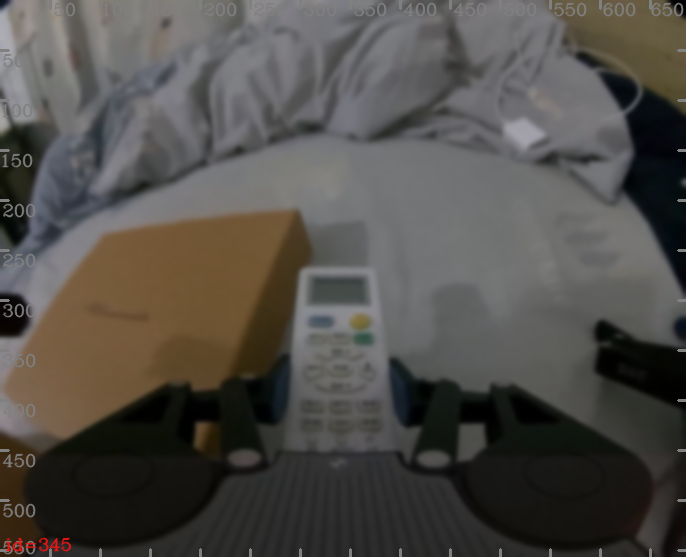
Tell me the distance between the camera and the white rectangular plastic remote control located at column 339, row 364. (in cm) Roughly 12.8cm.
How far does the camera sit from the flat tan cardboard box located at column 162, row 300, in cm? Estimated at 22.0cm.
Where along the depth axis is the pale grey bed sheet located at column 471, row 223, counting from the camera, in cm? Maybe 28.8cm.
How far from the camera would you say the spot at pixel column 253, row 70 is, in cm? The spot at pixel column 253, row 70 sits about 48.9cm away.
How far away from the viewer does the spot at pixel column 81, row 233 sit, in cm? Estimated at 50.4cm.
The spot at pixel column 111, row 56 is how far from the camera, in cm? About 73.4cm.
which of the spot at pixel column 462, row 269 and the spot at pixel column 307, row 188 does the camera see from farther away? Farther: the spot at pixel column 307, row 188
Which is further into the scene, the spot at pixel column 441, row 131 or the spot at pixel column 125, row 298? Probably the spot at pixel column 441, row 131.
